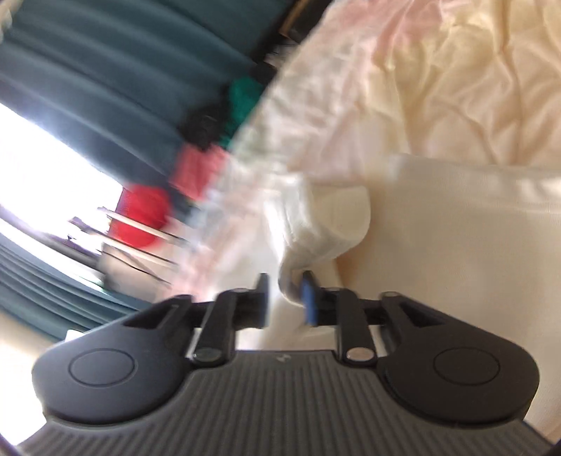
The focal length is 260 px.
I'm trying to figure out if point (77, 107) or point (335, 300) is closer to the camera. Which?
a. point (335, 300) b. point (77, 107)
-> a
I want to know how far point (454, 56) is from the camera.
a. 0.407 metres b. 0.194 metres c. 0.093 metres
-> b
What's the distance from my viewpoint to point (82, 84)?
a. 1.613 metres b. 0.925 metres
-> b
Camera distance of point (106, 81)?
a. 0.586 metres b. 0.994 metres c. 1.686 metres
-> b
